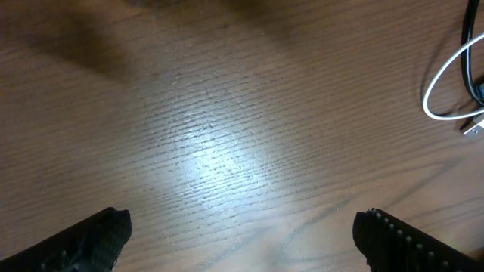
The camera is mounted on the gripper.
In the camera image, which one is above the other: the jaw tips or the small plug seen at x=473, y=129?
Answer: the small plug seen at x=473, y=129
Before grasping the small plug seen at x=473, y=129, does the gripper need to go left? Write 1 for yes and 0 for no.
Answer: 0
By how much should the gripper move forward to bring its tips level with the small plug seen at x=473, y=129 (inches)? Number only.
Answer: 4.9
